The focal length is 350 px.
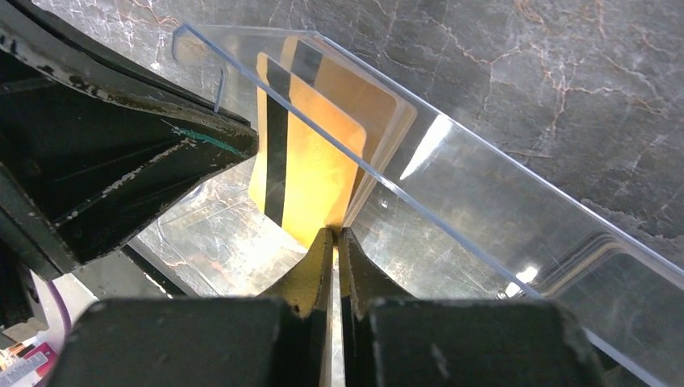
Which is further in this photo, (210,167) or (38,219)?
(210,167)

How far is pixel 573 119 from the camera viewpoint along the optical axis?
0.12 metres

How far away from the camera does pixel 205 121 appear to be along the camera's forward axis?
0.12m

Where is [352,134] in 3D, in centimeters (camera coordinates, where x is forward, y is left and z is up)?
(12.2, -0.4, 2.1)

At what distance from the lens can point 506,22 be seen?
115 mm

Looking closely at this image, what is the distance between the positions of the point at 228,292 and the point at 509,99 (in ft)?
0.76

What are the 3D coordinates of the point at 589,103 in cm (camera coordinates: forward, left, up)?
(11.5, -8.3, 3.0)

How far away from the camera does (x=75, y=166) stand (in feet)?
0.34

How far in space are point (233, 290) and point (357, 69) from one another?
0.630 ft

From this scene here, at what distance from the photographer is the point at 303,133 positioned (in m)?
0.13

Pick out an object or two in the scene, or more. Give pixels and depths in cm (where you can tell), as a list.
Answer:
- gold credit card [310,160]: 13.3 cm
- clear plastic box [485,218]

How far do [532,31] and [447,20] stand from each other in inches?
1.11

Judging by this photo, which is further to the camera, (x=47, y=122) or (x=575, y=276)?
(x=575, y=276)

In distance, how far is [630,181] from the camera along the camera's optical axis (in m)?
0.12

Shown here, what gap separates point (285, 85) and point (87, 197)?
0.07 meters

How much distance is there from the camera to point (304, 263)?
10.2 centimetres

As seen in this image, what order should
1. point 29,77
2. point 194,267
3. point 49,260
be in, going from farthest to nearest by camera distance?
point 194,267
point 49,260
point 29,77

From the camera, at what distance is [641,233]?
12.3 centimetres
